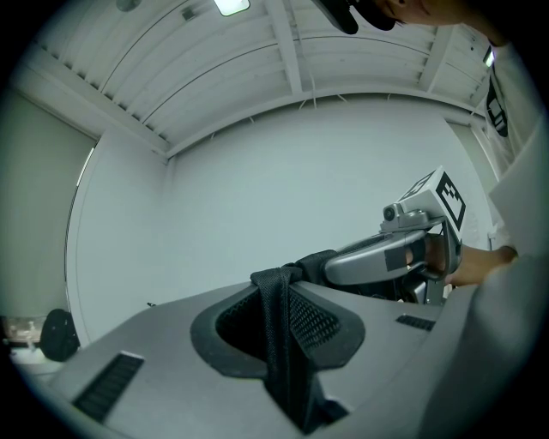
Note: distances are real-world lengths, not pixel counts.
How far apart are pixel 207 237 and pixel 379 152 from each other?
1.952 meters

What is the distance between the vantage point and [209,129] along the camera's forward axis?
146.9 centimetres

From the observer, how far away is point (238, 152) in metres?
1.435

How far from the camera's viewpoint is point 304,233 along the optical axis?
3.361 feet

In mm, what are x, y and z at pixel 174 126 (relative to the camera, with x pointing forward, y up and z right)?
(1422, 1402, -1539)

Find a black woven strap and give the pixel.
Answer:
(285, 343)

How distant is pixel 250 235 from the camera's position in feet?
3.741

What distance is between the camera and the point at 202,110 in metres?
1.334

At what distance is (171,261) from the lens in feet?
4.239

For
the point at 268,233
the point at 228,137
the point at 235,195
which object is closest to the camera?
the point at 268,233

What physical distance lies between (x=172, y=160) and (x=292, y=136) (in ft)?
6.436

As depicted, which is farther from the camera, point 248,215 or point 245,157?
point 245,157

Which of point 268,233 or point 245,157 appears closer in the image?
point 268,233

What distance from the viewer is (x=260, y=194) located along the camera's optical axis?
121.4 centimetres

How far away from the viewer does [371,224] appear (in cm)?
89.7

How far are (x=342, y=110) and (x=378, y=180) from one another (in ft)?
3.447

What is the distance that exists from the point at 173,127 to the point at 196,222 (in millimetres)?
1582

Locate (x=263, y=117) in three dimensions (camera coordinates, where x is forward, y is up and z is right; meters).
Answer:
(1.505, 1.390, -0.170)
